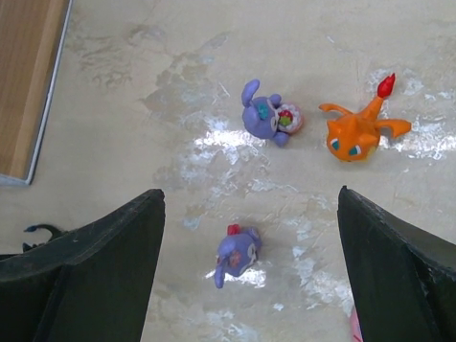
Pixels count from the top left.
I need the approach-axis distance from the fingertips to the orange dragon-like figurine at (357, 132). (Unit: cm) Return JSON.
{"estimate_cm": 10.9}
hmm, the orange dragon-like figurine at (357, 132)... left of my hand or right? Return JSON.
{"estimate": "right"}
